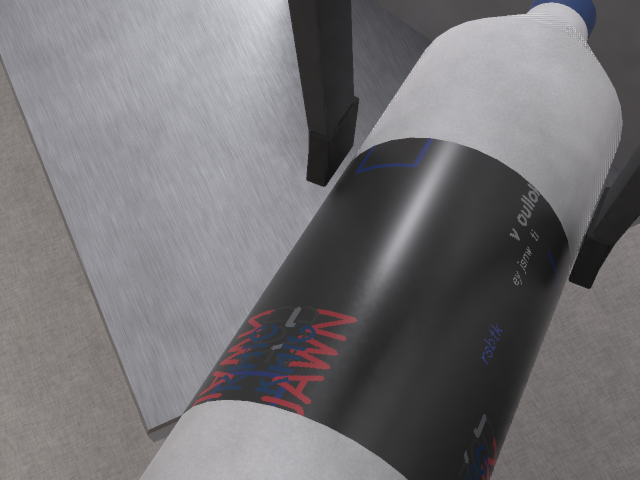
From the viewpoint of this photo, the bottle at (420, 271) is 28 centimeters away.
The scene depth at pixel (225, 340) is 59 centimeters.
Pixel (554, 3) is at a depth of 42 centimeters.
Measured from the camera, the farther of pixel (525, 0) and pixel (46, 478) is pixel (46, 478).
In this image, the depth of pixel (617, 17) is roughly 52 centimeters.
Pixel (610, 129) lies at roughly 36 centimeters from the camera.
In this image, the depth of pixel (193, 171) is roughly 63 centimeters.
